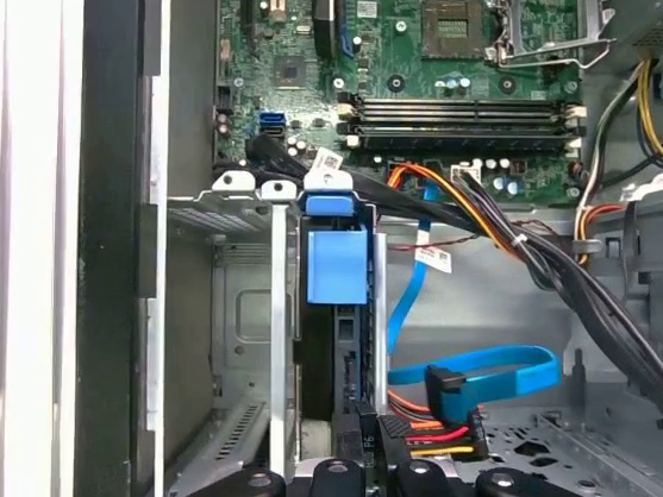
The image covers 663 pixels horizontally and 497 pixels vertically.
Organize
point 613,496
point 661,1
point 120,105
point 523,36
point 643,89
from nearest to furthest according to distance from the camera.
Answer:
point 120,105 < point 613,496 < point 661,1 < point 643,89 < point 523,36

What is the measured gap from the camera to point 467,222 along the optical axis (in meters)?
0.26

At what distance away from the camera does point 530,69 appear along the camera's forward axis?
1.033 ft

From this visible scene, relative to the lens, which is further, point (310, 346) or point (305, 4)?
point (305, 4)

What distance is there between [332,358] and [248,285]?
0.16 meters

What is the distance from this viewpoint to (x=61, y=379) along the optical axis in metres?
0.32

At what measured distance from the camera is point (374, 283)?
180 mm

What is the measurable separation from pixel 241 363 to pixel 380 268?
17.6 cm

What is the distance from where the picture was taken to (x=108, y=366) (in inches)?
5.99

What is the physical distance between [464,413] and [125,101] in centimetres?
14.5

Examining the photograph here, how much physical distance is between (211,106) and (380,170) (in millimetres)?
115

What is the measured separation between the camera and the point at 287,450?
17.3cm

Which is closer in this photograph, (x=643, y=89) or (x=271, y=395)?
(x=271, y=395)

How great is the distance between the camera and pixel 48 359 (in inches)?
12.79

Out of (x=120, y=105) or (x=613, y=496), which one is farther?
(x=613, y=496)

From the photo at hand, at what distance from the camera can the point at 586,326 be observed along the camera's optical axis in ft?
0.70

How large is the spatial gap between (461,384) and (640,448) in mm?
193

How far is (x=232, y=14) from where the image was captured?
319 millimetres

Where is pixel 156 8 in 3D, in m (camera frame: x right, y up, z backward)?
(-0.060, 0.083, -0.164)

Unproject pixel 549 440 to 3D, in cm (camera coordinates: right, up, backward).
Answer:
(13.3, -11.8, -28.2)

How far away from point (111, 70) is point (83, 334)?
0.09m

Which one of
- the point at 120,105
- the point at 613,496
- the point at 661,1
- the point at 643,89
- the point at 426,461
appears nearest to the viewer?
the point at 426,461

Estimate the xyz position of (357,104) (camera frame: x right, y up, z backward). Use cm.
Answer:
(1.7, 9.2, -30.1)
